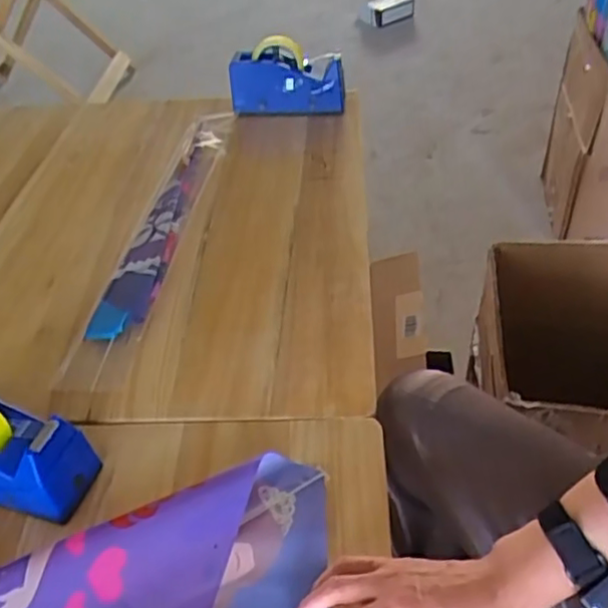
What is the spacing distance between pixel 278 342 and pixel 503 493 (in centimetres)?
30.1

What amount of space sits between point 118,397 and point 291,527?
0.862 ft

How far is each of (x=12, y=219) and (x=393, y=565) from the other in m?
0.73

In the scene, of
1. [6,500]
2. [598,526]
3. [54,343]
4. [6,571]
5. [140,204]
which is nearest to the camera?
[598,526]

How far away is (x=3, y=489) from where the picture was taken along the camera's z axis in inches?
23.67

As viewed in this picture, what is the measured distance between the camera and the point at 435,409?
2.202 feet

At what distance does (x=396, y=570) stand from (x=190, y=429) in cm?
28.5

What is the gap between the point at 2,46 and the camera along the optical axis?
2.20 metres

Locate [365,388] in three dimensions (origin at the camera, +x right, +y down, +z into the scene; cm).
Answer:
(7.0, 9.6, 72.8)

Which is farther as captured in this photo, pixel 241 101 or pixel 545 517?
pixel 241 101

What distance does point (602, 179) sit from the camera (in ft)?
5.25

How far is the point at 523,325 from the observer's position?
3.428 feet

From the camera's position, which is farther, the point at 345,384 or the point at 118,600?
the point at 345,384

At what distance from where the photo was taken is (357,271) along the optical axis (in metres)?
0.91

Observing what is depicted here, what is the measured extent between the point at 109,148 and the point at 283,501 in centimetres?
77.8

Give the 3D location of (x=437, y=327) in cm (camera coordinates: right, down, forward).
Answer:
(36.1, 6.3, 172.7)

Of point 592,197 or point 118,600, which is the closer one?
point 118,600

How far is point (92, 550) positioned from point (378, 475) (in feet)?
0.89

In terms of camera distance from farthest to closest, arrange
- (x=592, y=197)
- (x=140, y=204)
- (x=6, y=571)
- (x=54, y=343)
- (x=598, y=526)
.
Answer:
1. (x=592, y=197)
2. (x=140, y=204)
3. (x=54, y=343)
4. (x=6, y=571)
5. (x=598, y=526)

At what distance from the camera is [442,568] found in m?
0.50

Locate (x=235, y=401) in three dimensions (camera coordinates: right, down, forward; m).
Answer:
(-0.077, 0.110, 0.719)

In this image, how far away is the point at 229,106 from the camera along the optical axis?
1.26 m

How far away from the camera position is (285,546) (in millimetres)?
576
